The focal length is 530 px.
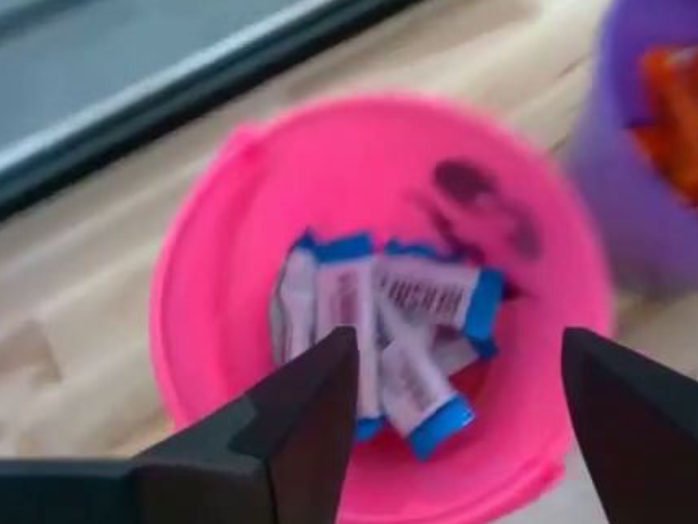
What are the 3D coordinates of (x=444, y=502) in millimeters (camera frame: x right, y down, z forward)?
(29, 71, 154)

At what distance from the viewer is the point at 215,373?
193 mm

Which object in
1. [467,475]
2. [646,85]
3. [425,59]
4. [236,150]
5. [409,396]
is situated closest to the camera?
[467,475]

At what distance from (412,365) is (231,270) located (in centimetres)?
8.5

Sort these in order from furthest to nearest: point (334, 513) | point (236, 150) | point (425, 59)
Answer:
point (425, 59)
point (236, 150)
point (334, 513)

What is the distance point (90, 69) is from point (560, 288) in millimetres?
1464

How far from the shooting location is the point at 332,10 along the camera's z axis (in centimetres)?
32.3

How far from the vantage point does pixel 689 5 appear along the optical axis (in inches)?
8.81

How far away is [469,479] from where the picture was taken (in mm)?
165

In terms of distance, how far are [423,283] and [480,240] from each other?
34mm

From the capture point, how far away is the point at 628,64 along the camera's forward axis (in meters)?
0.24

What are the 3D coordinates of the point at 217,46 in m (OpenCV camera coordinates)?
(-0.078, -0.129, 0.325)

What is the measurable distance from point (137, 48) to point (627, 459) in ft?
5.01

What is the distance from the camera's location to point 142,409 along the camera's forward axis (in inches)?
11.00

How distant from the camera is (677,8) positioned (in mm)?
225

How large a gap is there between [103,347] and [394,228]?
0.16 m

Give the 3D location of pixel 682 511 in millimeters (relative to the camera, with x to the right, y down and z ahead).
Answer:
(42, 32, 62)

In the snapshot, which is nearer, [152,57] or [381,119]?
[381,119]

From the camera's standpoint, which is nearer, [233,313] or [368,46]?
[233,313]

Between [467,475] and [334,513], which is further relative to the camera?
[467,475]

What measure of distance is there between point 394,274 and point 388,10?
0.19 meters

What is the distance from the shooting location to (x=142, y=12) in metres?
1.41

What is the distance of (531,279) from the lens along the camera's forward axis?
0.700ft
